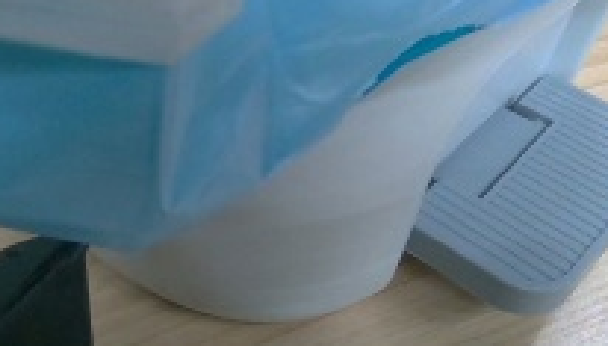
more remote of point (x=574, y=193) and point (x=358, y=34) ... point (x=574, y=193)
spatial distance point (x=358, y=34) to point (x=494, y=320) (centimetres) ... 11.2
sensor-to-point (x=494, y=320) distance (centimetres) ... 15.6
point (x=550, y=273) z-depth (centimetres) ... 13.1
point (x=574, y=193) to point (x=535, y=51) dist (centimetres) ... 3.5
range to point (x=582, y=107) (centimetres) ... 16.3
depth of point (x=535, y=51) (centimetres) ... 15.6
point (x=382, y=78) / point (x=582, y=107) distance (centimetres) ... 11.1
